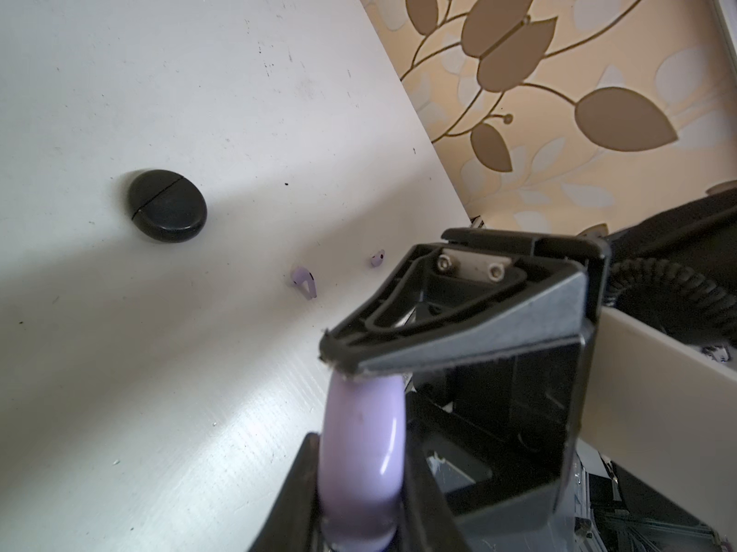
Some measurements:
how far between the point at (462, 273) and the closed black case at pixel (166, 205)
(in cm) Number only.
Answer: 20.0
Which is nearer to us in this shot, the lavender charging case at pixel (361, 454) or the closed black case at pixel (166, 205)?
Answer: lavender charging case
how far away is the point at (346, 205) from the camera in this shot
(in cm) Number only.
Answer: 37.4
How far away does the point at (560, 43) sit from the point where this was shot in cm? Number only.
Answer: 52.2
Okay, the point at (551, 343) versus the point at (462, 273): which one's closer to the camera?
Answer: point at (551, 343)
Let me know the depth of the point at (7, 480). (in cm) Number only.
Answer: 14.1
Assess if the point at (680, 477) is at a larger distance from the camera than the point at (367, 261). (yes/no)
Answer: no
